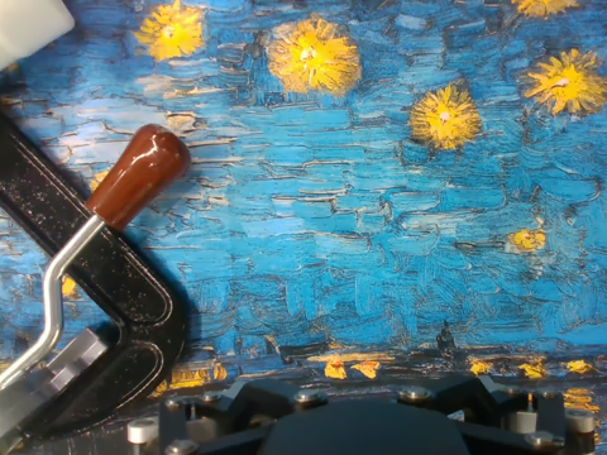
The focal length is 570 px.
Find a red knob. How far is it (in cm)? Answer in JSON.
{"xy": [154, 159], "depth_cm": 37.7}
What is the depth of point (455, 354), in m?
0.421
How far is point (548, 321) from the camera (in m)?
0.421
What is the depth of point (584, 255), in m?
0.422
